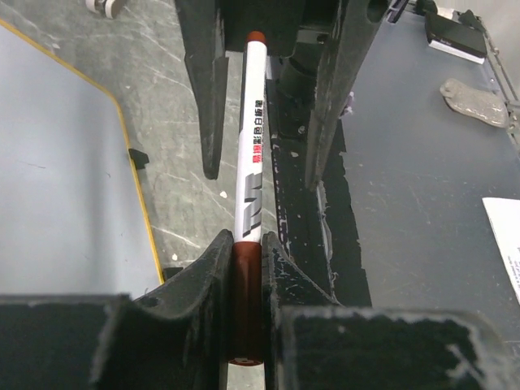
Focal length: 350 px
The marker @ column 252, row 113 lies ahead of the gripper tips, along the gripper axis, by 0.037 m.
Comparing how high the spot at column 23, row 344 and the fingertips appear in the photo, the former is lower.
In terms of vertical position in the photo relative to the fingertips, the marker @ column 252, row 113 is further up.
